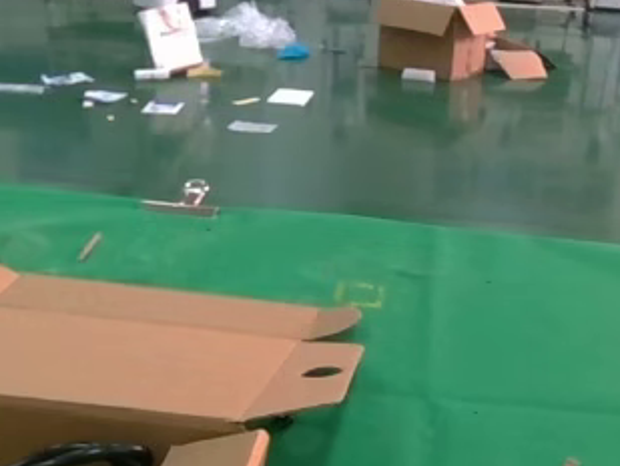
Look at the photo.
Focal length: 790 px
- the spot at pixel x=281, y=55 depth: 4.5 m
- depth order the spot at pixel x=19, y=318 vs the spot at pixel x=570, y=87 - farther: the spot at pixel x=570, y=87
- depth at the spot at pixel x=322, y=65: 4.3 m
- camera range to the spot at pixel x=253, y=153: 3.2 m
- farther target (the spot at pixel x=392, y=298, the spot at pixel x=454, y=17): the spot at pixel x=454, y=17
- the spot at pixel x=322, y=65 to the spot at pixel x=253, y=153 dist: 1.3 m
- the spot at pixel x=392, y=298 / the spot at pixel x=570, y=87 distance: 3.8 m
